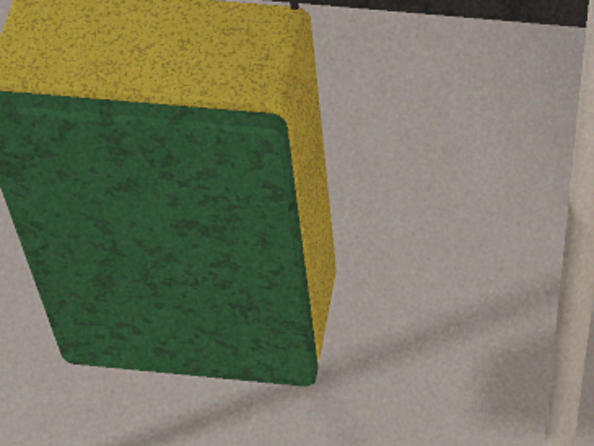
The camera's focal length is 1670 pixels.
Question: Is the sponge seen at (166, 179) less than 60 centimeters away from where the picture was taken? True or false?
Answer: True

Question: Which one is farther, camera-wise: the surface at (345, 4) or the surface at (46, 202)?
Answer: The surface at (345, 4)

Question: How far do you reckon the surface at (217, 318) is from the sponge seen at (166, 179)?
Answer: 5.5 centimeters

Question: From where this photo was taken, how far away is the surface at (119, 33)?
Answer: 37.6 centimeters

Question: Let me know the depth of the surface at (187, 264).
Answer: 40.2 centimeters

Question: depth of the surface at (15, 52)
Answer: 37.5 centimeters

